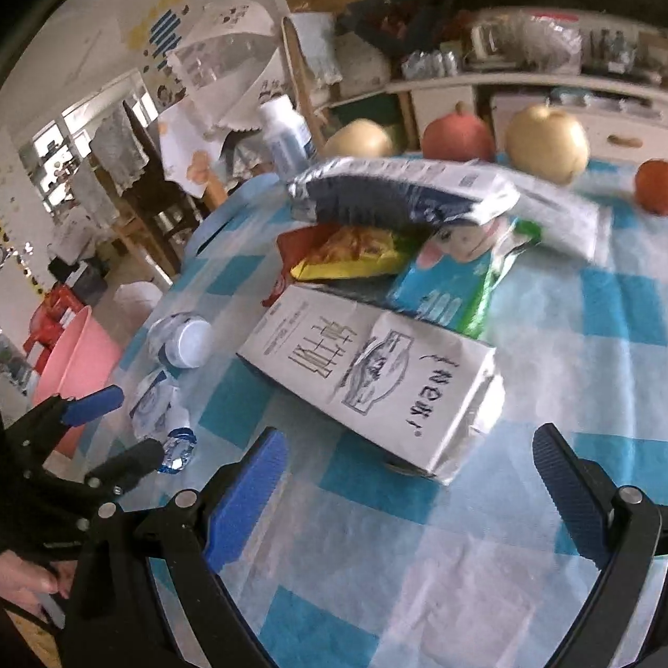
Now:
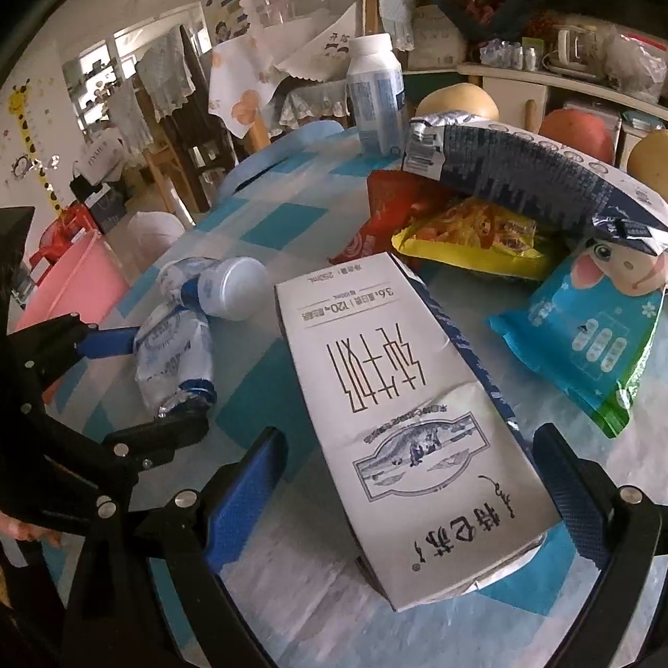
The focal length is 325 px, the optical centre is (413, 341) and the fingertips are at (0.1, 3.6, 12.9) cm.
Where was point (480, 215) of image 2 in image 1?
[349, 236]
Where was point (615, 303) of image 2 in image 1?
[453, 272]
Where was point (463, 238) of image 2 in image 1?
[339, 256]
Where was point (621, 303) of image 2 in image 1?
[458, 271]
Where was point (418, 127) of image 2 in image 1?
[291, 187]
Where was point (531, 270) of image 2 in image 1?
[394, 265]
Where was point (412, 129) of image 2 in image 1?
[287, 190]
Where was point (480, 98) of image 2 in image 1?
[367, 132]
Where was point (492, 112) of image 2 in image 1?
[379, 141]
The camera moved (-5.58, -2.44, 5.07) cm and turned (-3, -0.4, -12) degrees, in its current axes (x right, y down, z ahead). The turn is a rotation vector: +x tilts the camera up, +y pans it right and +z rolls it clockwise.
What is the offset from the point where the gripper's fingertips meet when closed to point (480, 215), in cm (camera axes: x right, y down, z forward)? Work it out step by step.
Match in image 1: (349, 236)
Lens distortion: too large to triangulate
Estimated depth ≈ 14.4 cm
Right of the camera ≈ 3.2 cm
Down from the camera ≈ -6.0 cm
Offset = (right, down, depth) - fingertips = (3.2, -6.0, 14.4) - (0.1, 3.6, 12.9) = (3.1, -9.6, 1.5) cm
Between the fingers? no
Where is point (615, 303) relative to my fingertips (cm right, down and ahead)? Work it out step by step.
Match in image 1: (453, 272)
Lens distortion: too large to triangulate
Estimated depth ≈ 11.9 cm
Right of the camera ≈ 8.7 cm
Down from the camera ≈ -1.6 cm
Offset = (right, down, depth) - fingertips = (8.7, -1.6, 11.9) - (0.1, 3.6, 12.9) = (8.6, -5.2, -1.0) cm
Between the fingers? no
